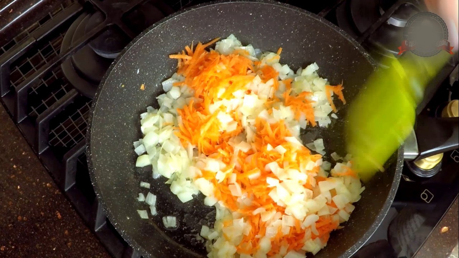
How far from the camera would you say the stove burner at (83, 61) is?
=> 390 mm
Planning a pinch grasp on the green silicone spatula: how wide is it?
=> 51 mm
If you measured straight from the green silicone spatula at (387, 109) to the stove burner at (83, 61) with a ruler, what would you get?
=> 249 mm
